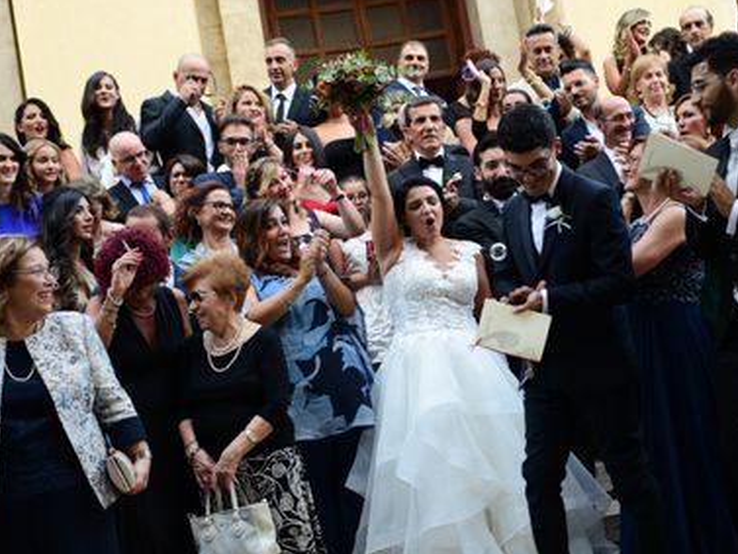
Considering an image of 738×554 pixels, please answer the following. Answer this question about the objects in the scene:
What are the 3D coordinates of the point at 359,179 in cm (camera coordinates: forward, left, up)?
(838, 6, 63)

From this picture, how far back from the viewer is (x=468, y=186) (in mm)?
8241

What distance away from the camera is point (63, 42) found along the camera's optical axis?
13.1 m

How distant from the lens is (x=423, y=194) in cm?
680

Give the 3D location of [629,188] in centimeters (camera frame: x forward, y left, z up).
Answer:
(643, -131, 44)

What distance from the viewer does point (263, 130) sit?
9342mm

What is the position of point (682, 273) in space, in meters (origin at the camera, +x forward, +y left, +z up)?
(6.22, -1.53, 0.02)

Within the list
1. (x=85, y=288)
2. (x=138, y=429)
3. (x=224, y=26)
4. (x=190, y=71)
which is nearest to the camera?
(x=138, y=429)

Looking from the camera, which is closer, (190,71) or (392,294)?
(392,294)

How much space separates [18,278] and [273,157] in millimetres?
3113

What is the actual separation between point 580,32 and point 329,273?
724 centimetres

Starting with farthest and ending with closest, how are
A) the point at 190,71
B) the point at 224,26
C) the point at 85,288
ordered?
the point at 224,26 > the point at 190,71 > the point at 85,288

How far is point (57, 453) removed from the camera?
5.11 m

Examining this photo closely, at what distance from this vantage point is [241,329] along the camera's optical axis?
6.21 metres

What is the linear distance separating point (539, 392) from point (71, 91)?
8.65 meters

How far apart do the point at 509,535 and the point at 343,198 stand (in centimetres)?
251

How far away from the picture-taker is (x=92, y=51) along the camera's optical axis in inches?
512

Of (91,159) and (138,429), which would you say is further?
(91,159)

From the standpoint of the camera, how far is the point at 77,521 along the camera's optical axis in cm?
508

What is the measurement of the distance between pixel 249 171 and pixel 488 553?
2727 mm

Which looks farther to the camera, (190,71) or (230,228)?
(190,71)

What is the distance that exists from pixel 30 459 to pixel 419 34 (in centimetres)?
1126

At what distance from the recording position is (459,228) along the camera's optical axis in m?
7.54
